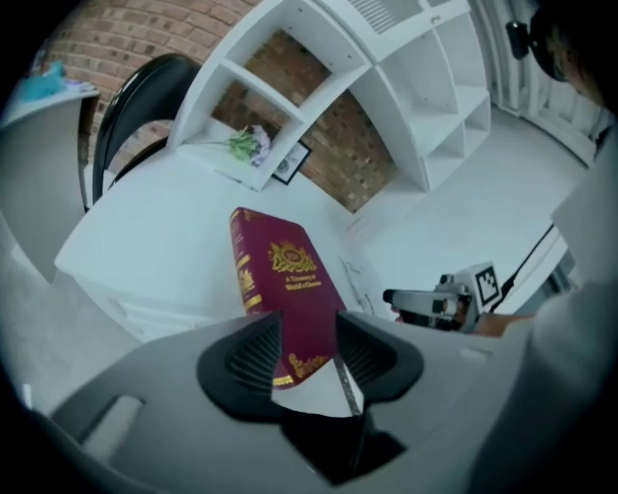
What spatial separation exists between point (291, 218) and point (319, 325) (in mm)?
353

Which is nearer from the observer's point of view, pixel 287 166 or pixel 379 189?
pixel 287 166

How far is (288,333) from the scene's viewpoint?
15.1 centimetres

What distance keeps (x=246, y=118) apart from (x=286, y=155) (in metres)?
0.232

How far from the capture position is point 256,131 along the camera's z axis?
394 millimetres

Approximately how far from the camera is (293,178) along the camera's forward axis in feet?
2.156

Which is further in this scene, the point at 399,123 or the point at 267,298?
the point at 399,123

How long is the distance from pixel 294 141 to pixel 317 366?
0.468 m

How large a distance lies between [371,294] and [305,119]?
2.053ft

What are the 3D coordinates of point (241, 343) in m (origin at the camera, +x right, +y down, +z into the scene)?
(-0.035, 0.051, 0.060)

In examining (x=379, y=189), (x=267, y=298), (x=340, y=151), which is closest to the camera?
(x=267, y=298)

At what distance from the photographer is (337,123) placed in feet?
1.884

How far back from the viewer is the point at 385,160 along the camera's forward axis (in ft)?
2.599

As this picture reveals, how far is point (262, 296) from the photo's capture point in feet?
0.528

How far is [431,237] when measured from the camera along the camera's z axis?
796 millimetres

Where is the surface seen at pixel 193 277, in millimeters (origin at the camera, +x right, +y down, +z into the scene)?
(-158, 47, 160)

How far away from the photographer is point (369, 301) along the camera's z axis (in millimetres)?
463
